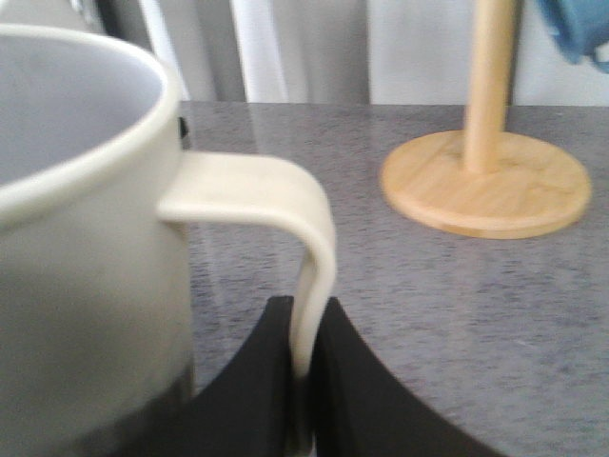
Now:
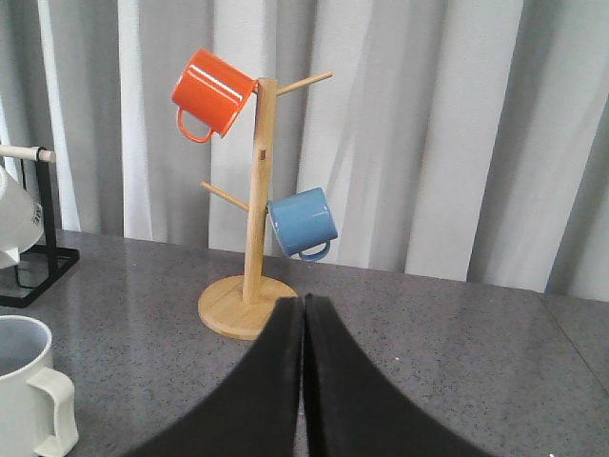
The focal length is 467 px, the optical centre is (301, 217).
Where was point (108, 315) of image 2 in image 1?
hidden
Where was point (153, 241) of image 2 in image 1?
[289, 102]
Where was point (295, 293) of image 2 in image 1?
[564, 152]
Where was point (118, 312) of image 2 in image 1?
hidden
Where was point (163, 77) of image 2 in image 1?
out of view
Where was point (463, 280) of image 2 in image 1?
out of view
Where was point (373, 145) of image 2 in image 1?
out of view
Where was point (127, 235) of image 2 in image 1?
[250, 99]
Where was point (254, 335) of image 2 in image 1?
[515, 229]
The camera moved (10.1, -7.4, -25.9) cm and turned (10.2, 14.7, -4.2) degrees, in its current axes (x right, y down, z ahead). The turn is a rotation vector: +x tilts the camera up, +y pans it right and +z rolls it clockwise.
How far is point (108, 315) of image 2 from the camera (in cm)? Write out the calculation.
Same point in image 1: hidden, so can't triangulate
Depth ≈ 56.0 cm
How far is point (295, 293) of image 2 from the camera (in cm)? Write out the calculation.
Same point in image 1: (564, 152)
Lens distortion: small
Corrected for the turn = (564, 152) rotated by (-10.2, -14.7, 4.2) degrees = (423, 251)
Disparity in x = 423 - 295 = 128 px
Pixels from centre = 423 - 301 = 122 px
Depth = (focal length · move right - pixels from centre · move ahead) / disparity = (467 · 10.1 - 122 · (-25.9)) / 128 = (4716.7 - (-3159.8)) / 128 = 7876.5 / 128 = 61.5 cm
